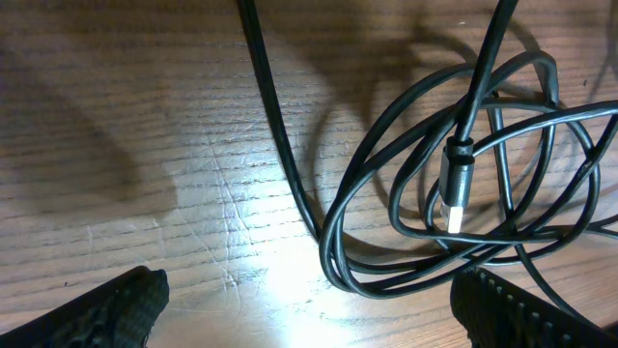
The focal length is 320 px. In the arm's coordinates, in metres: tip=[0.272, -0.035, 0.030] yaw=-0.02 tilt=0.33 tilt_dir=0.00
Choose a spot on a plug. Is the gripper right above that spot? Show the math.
Plug: pixel (458, 159)
Going straight down, the gripper lands at: (276, 212)
Error right in the picture: about 0.050 m
Error up in the picture: about 0.034 m
Picture right, in the arm's axes = (cos(yaw), sin(yaw)) = (cos(-0.02), sin(-0.02)) = (1.000, -0.020)
Picture up, in the arm's axes = (-sin(yaw), cos(yaw)) = (0.020, 1.000)
Move = error right * picture right + error up * picture up = 0.050 * (1.000, -0.020) + 0.034 * (0.020, 1.000) = (0.051, 0.033) m
Target = tip + move = (0.272, -0.035) + (0.051, 0.033) = (0.323, -0.002) m
Distance to move = sqrt(0.051^2 + 0.033^2) = 0.061 m
Lined up (within 0.02 m)? 0.061 >= 0.02, so no
